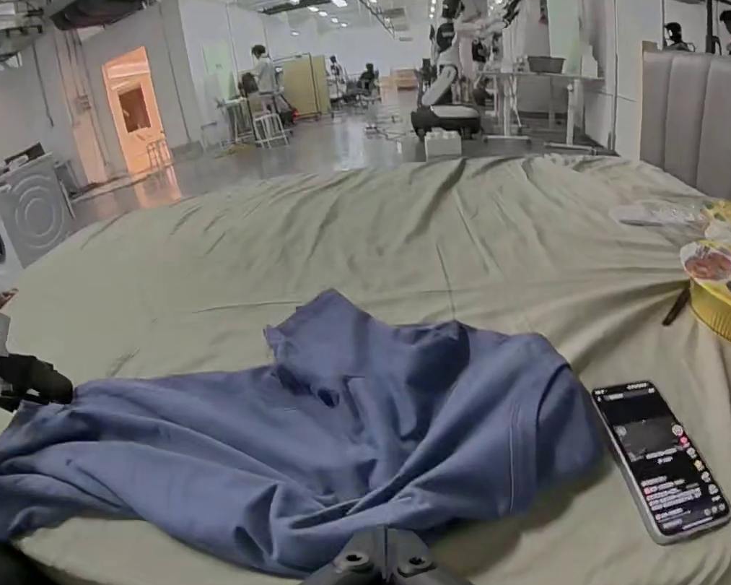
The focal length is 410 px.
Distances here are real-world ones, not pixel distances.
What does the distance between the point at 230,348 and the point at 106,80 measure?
817.5cm

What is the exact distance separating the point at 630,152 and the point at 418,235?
3.01m

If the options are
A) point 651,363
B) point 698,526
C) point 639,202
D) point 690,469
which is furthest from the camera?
point 639,202

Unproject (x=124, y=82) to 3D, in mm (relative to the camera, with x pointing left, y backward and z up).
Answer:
(4336, -6109, 3950)

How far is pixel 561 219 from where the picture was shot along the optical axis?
25.85 inches

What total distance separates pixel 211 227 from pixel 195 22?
730.7 centimetres

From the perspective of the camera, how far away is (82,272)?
83.5 centimetres

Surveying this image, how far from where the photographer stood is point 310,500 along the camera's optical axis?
24.9 centimetres

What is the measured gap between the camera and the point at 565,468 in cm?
24.2

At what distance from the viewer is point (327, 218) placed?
2.586 ft

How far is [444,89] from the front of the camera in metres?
3.92

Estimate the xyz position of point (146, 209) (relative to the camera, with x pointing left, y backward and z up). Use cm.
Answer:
(73.0, -124.6, 29.6)

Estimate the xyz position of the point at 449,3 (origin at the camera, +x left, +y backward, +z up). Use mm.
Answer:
(-790, -3542, 3011)

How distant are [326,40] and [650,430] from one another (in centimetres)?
769.6

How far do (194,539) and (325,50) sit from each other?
7682 millimetres

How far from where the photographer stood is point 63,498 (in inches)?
10.68

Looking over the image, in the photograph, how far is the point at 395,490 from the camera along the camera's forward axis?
24.4 cm

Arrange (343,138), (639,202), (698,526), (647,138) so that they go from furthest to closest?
(343,138) > (647,138) > (639,202) > (698,526)

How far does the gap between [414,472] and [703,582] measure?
0.727 feet

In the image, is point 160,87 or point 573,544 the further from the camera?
point 160,87

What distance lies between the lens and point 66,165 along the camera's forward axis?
6029 mm

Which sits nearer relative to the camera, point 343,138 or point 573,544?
point 573,544

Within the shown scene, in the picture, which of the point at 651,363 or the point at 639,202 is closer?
the point at 651,363
